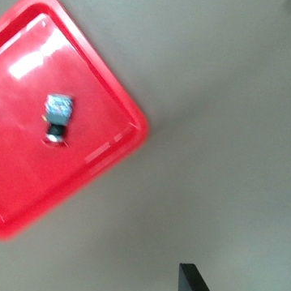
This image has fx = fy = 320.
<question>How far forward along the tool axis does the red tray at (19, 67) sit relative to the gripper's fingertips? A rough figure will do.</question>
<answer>It's 32 cm.</answer>
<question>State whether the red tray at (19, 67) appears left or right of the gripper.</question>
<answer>Left!</answer>
